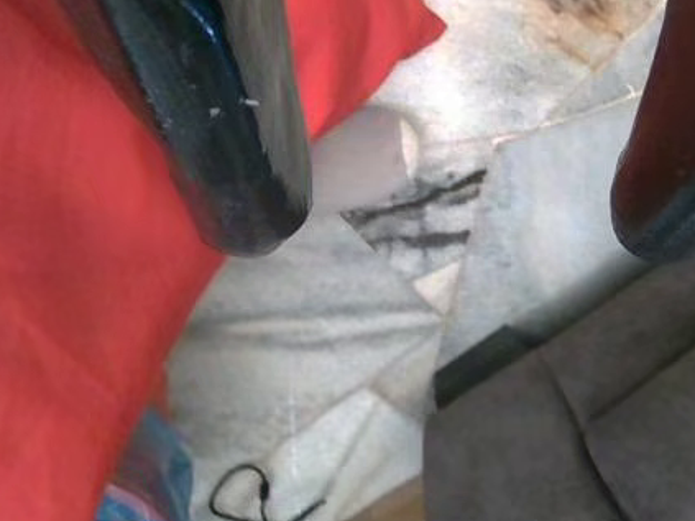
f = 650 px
Is the spot at (590, 391) more in the foreground than the spot at (217, 129)? (Y/N)
N
Work out how far the spot at (101, 364) is from the camera's viewpoint. Give it in inches.
Estimated at 13.4 inches.
What's the camera depth reading for the spot at (488, 32), in inches?
Maybe 25.0 inches.
Which is farther out, the spot at (156, 431) or the spot at (194, 161)?
The spot at (156, 431), it's more distant.
Compute the depth of the spot at (449, 50) in camera coordinates. Give it in inches.
Close to 25.2 inches.
